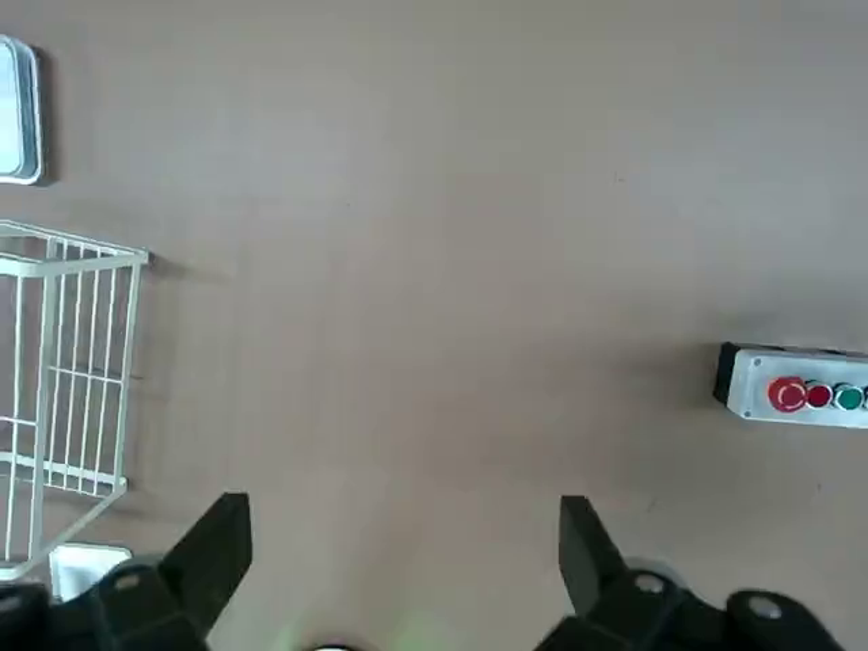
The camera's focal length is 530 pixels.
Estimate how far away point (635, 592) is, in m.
0.093
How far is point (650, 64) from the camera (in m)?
0.556
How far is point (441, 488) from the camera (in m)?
0.664
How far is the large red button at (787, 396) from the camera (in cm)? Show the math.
Physical span ≈ 3.5 cm
Edges: (787, 377), (787, 411)
Span in the image = 411 − 377 = 34 px
Depth = focal length × physical span ÷ span in the image = 530 × 3.5 ÷ 34 = 54.6 cm
